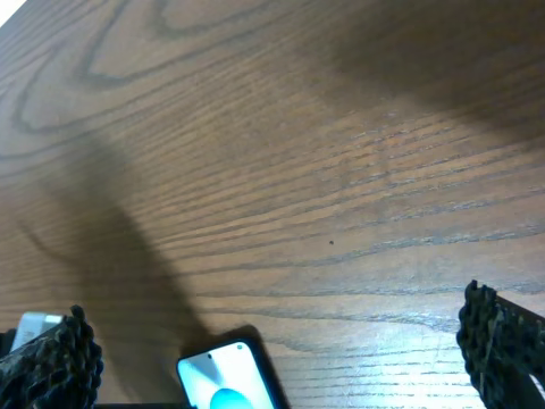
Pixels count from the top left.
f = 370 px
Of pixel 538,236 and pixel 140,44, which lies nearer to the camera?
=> pixel 538,236
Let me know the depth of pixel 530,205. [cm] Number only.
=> 16.8
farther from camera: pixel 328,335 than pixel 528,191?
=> yep
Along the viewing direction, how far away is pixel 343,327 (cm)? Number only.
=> 21.3
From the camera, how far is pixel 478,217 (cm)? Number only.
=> 17.8
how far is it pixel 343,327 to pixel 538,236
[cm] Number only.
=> 10.7
